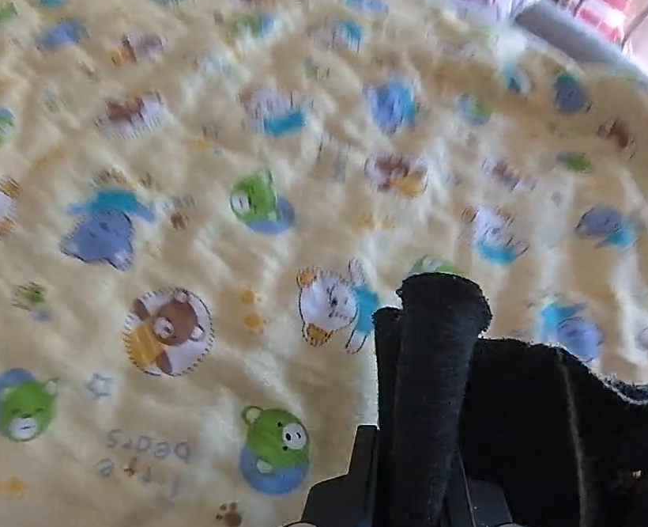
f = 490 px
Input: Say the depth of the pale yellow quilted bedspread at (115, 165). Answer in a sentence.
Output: That's 17.8 cm.
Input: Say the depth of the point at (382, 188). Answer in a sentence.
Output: That's 20.8 cm.
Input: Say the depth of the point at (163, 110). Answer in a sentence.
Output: That's 19.8 cm.
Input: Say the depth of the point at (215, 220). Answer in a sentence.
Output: That's 17.8 cm.
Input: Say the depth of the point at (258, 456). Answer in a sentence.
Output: That's 13.8 cm.
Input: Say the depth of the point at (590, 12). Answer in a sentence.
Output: That's 155.1 cm.
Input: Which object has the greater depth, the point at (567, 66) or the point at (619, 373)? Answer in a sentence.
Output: I'd go with the point at (567, 66).
